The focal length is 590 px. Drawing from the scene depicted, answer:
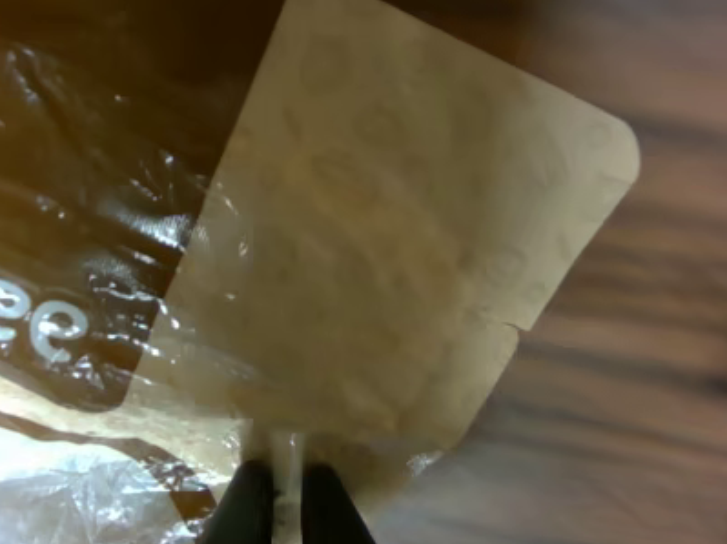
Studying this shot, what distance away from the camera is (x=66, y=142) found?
72 millimetres

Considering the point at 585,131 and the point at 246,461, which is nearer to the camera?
the point at 585,131

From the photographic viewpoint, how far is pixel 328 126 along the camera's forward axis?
0.071m

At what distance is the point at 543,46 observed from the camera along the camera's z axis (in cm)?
6.6

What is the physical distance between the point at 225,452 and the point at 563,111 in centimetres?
6.7

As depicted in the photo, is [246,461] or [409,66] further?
[246,461]

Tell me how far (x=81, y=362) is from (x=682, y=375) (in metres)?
0.085

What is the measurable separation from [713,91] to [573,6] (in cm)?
1.8

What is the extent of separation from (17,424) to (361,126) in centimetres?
7.3

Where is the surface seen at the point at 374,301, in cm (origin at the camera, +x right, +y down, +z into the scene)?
(0.1, 0.4, 7.9)

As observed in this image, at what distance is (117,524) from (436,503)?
5.4cm

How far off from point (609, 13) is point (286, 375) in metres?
0.058

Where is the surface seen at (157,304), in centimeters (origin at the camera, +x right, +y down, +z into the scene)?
(-2.9, 0.5, 8.1)

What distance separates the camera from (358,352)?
0.081 m

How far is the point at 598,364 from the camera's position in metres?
0.083

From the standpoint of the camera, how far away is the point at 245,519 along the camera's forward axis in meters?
0.072

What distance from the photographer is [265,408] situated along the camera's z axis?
8.5 cm

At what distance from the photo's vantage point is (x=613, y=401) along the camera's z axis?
0.085m

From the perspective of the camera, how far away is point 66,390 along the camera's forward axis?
87mm

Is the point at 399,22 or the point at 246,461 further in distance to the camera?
the point at 246,461

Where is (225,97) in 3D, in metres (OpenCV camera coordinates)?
(-0.017, -0.021, 0.070)
